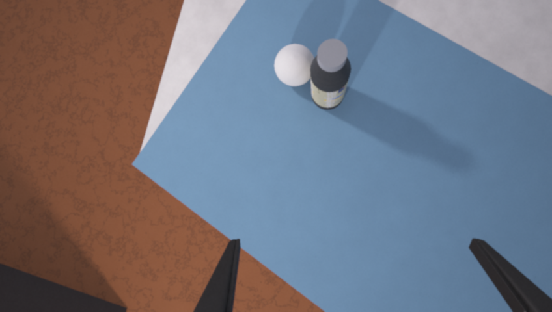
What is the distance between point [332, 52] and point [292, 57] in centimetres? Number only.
10.4

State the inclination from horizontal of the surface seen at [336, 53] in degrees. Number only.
0

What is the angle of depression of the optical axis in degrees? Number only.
81

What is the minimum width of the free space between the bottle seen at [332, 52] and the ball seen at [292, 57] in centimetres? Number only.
0.6

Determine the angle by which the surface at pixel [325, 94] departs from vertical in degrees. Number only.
0

